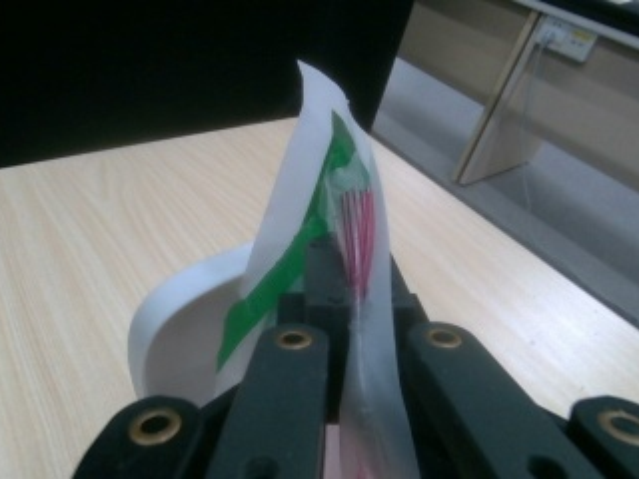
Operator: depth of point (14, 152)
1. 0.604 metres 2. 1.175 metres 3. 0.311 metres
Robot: 1. 0.604 metres
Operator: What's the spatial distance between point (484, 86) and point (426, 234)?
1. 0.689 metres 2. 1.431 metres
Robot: 2. 1.431 metres
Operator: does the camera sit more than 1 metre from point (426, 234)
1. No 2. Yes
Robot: 1. No
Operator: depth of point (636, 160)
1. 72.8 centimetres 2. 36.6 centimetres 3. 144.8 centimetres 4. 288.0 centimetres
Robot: 3. 144.8 centimetres
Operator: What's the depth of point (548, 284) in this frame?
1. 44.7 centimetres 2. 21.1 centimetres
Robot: 1. 44.7 centimetres
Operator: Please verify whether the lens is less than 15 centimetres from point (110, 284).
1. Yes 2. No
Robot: 2. No
